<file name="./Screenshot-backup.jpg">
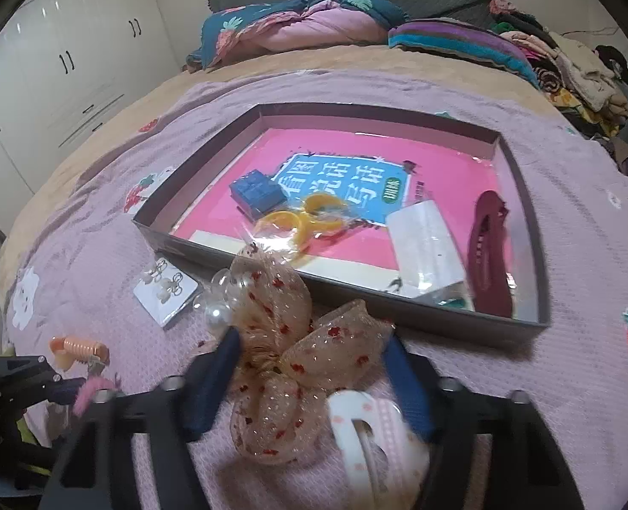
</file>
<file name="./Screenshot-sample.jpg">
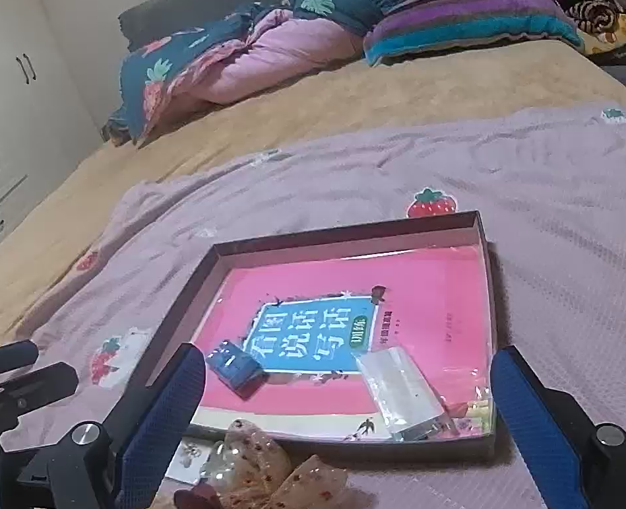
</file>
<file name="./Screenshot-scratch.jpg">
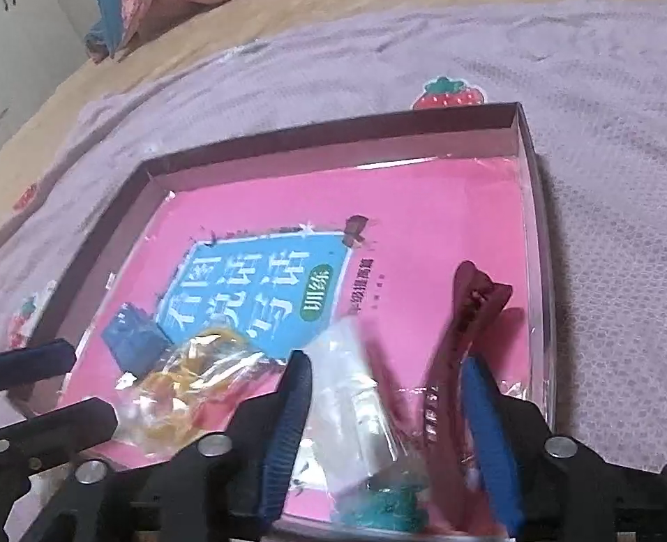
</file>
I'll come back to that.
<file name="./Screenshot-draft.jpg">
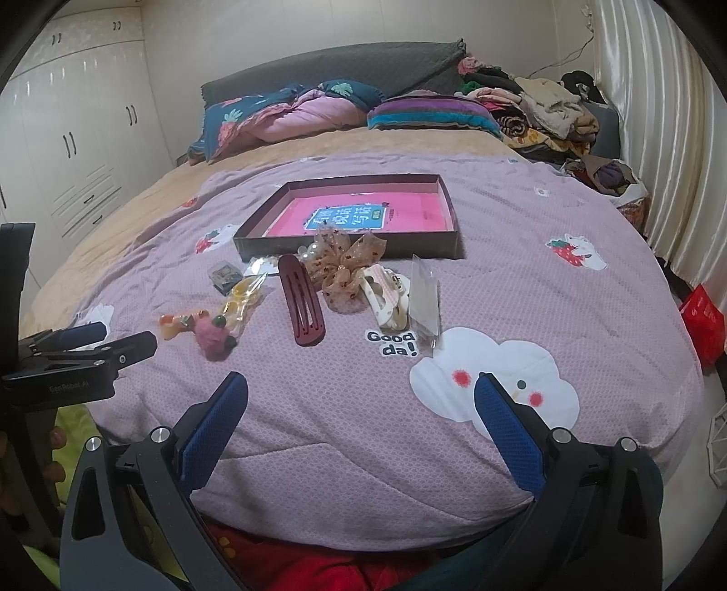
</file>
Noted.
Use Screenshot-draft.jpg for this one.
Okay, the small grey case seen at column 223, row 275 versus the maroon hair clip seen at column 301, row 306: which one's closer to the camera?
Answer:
the maroon hair clip
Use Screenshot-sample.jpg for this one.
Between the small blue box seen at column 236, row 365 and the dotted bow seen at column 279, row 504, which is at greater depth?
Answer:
the small blue box
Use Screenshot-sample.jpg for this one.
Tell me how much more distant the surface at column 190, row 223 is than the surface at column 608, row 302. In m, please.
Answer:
0.356 m
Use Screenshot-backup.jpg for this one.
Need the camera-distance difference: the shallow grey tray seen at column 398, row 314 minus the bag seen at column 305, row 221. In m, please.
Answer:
-0.055 m
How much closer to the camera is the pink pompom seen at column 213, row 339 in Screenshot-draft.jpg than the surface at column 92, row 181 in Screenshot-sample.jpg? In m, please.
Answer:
1.013 m
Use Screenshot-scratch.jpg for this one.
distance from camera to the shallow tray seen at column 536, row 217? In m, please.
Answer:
0.175 m
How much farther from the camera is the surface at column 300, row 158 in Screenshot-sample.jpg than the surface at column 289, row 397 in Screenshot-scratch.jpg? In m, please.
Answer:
0.563 m
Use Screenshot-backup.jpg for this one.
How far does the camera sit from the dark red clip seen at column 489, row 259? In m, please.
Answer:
0.138 m
